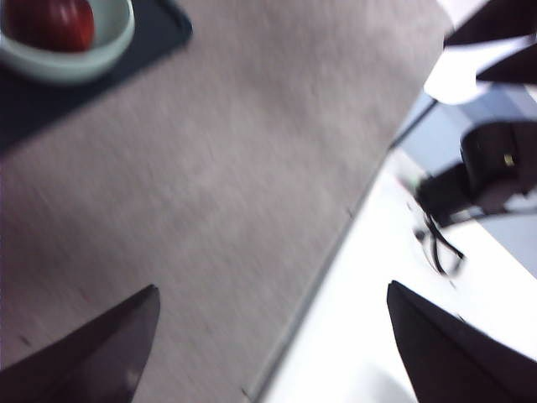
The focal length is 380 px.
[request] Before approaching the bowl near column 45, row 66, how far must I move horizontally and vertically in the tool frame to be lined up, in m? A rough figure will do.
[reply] 0.17 m to the left, 0.07 m up
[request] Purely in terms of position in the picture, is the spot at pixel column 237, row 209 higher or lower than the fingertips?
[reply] higher
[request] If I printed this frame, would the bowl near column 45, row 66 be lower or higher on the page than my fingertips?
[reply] higher
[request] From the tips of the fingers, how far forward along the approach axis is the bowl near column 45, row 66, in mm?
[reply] 191 mm
